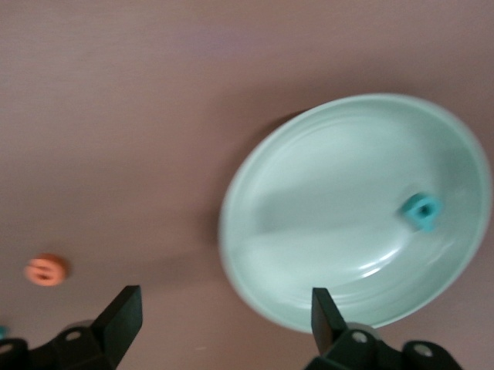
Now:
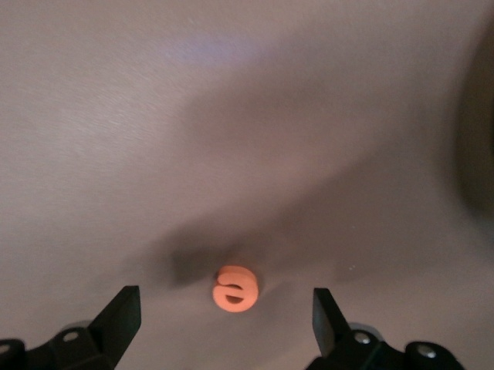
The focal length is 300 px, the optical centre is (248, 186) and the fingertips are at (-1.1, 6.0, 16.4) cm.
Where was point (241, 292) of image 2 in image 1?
[51, 273]
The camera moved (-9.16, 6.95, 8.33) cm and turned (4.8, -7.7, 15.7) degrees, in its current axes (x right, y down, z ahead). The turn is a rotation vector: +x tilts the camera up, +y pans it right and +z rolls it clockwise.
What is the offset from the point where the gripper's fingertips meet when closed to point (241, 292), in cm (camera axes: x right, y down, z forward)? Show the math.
Match in image 1: (51, 273)
Lens distortion: small
Without the rotation = (51, 273) rotated by (-4.8, 7.7, -15.7) degrees = (131, 337)
Parallax in x = 131 - 241 = -110 px
Pixels from centre = 131 - 248 = -117 px
Depth = (focal length × move right - pixels from centre × move ahead) / parallax = (300 × (-9.16) - (-117) × 8.33) / (-110) = (-2748 - (-974.61)) / (-110) = -1773.39 / (-110) = 16.1 cm
Right of the camera = (x - centre x) × depth / focal length = (241 - 248) × 16.1 / 300 = -0.4 cm
Down from the camera = (y - centre y) × depth / focal length = (292 - 186) × 16.1 / 300 = 5.7 cm
Offset = (right, down, depth) - fingertips = (-0.4, 5.7, 16.1) - (-1.1, 6.0, 16.4) = (0.7, -0.3, -0.3) cm
Between the fingers? yes
